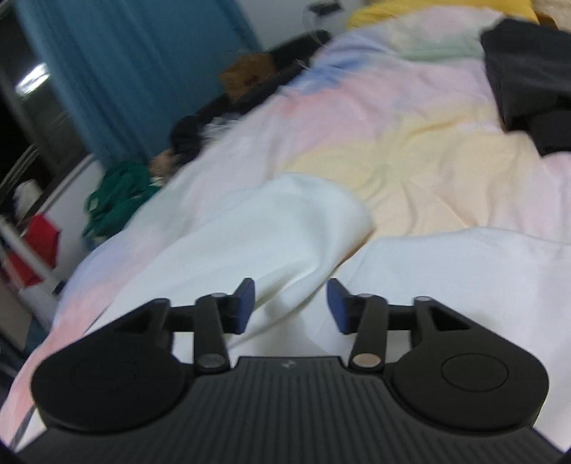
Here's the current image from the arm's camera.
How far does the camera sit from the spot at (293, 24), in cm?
142.2cm

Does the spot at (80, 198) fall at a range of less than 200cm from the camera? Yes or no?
yes

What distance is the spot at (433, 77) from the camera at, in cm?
34.8cm

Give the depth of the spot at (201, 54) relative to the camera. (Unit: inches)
58.9in

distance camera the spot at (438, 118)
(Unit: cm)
28.0cm

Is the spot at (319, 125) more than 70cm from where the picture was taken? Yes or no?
no

